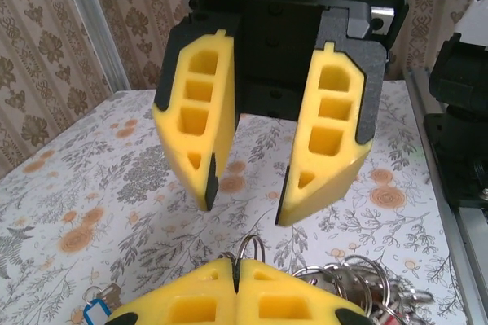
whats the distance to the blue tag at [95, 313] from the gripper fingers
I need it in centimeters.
That's about 29.2 centimeters.
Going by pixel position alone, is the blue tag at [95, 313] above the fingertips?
No.
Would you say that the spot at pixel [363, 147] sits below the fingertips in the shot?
No.
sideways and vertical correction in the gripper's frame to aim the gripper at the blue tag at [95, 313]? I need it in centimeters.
You'd move 13.9 centimeters left and 20.9 centimeters down.
